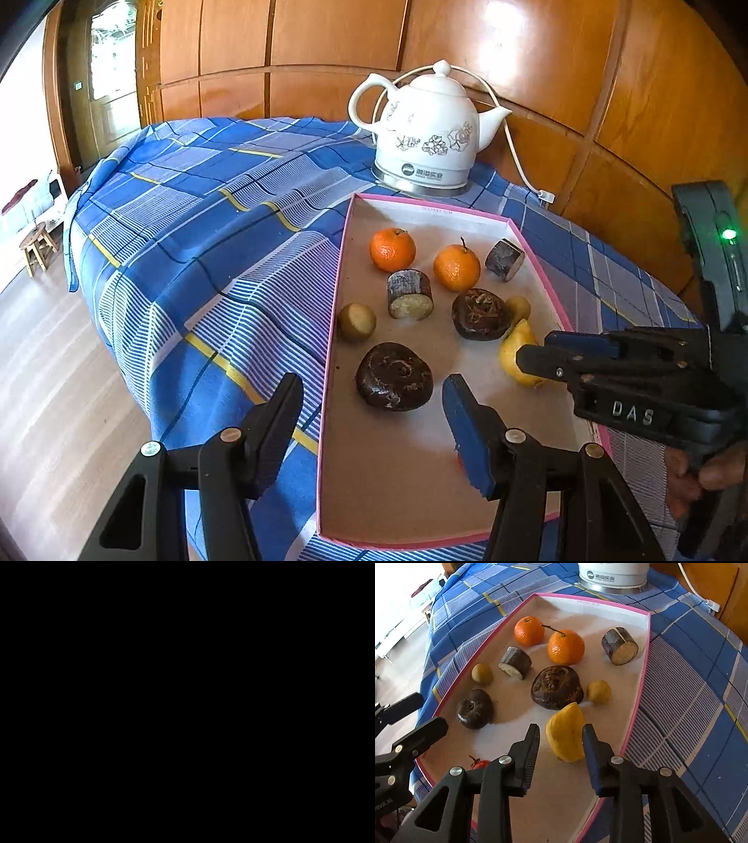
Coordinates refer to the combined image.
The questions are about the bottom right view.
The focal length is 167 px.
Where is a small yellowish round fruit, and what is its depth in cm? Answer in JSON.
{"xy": [598, 692], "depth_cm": 15.4}
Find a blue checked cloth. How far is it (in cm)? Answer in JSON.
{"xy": [699, 690], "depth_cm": 15.6}
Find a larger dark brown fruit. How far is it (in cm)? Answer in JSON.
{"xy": [556, 687], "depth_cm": 15.0}
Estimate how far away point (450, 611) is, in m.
0.329
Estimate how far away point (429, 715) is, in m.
0.183
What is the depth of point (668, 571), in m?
0.283
